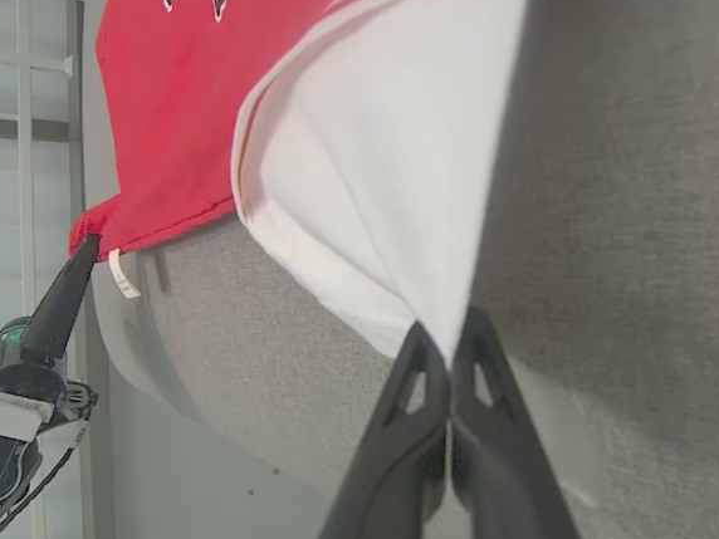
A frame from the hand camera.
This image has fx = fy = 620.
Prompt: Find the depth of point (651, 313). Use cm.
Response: Around 10.9cm.

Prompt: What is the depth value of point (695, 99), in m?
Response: Around 0.094m.

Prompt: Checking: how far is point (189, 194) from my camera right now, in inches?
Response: Around 11.6in.

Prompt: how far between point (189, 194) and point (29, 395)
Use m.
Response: Around 0.207m.

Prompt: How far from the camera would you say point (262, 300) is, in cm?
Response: Around 25.7cm.

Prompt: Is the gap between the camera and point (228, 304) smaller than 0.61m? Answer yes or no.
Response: Yes.

